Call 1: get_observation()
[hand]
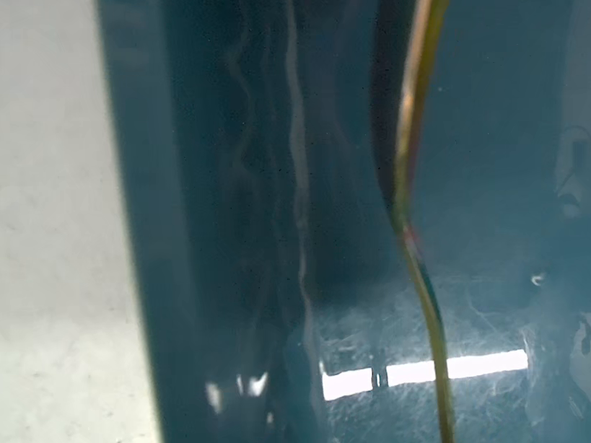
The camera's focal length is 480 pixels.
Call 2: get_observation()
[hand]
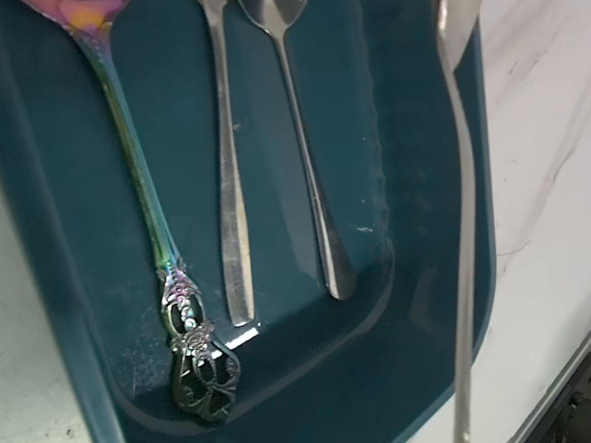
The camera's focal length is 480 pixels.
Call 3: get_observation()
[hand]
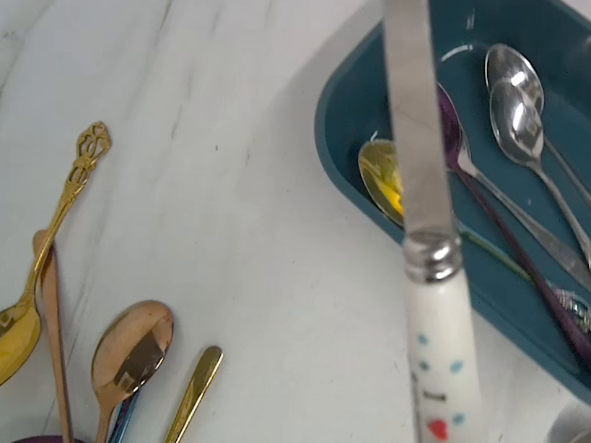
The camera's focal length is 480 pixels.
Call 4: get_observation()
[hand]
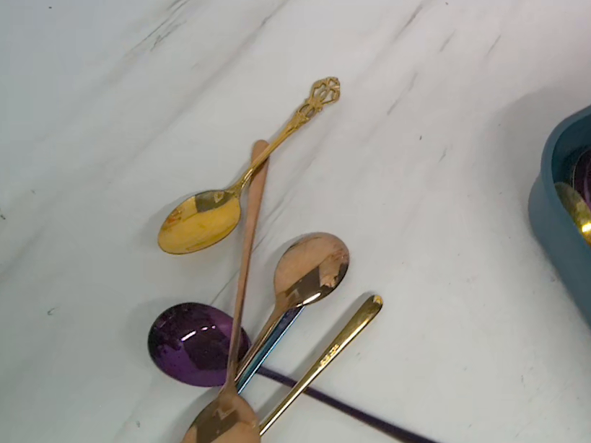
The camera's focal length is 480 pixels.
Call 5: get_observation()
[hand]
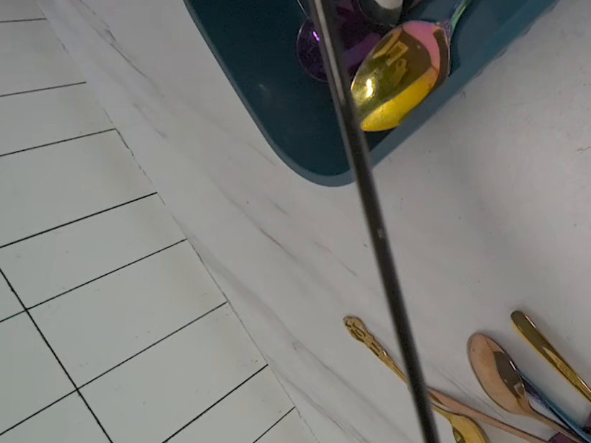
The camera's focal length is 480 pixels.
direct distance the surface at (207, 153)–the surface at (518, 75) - 29cm.
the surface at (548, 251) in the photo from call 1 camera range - 12cm.
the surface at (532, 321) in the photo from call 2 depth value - 38cm.
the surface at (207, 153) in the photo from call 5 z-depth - 45cm.
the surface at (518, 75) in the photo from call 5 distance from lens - 21cm.
